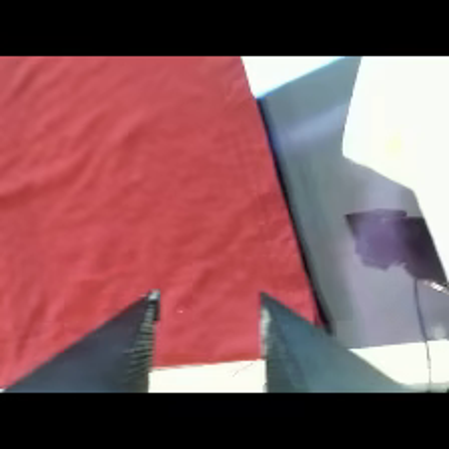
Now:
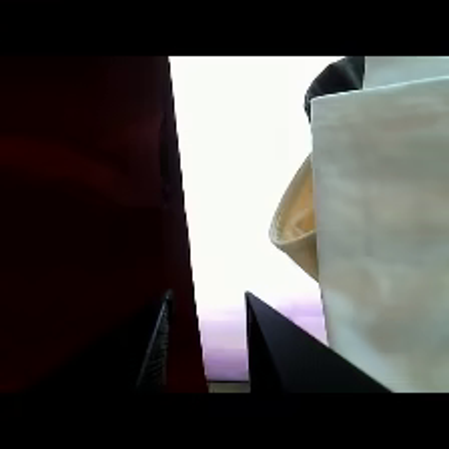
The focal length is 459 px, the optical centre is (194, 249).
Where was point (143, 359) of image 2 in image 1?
on the gripper
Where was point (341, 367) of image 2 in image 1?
on the gripper
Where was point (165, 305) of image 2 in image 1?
on the gripper
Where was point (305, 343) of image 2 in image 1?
on the gripper
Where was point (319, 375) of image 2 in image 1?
on the gripper
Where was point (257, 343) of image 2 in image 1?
on the gripper
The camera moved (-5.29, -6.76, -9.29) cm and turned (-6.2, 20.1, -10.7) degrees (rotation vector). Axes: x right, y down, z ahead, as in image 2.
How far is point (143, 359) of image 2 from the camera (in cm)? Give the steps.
Match in image 1: it moves with the camera, so can't triangulate
Depth by eye: about 12.0 cm
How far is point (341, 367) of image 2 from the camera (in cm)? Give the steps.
Match in image 1: it moves with the camera, so can't triangulate
Depth by eye: about 10.9 cm
